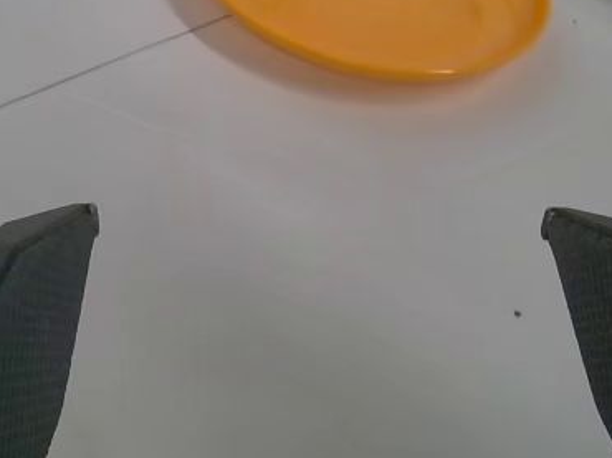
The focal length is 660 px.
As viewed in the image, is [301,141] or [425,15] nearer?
[301,141]

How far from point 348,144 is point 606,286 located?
0.197m

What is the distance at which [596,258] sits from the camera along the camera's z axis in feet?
0.300

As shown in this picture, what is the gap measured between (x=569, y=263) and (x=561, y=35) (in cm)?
30.6

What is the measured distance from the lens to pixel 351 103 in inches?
11.67

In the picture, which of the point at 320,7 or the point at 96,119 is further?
the point at 320,7

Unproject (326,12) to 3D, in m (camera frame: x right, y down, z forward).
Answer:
(0.011, -0.112, 0.331)

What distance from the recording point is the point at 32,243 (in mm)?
77

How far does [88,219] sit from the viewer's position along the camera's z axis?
96 millimetres

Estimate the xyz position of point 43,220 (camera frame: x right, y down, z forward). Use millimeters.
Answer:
(-36, -1, 88)

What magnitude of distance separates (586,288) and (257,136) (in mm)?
195

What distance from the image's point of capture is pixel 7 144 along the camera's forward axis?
251 mm

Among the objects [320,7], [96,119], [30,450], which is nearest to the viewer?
[30,450]

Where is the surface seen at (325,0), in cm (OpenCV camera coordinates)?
(1.0, -12.0, 33.7)

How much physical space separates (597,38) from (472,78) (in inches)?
3.83

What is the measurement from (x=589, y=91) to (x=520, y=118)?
51 mm

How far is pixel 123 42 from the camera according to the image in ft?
0.979

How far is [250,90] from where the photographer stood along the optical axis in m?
0.291

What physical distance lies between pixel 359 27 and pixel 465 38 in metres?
0.056

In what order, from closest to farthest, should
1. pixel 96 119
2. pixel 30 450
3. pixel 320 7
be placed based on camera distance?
pixel 30 450 < pixel 96 119 < pixel 320 7

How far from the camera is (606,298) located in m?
0.089

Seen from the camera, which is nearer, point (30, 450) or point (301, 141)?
point (30, 450)

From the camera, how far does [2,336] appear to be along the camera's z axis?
0.068m
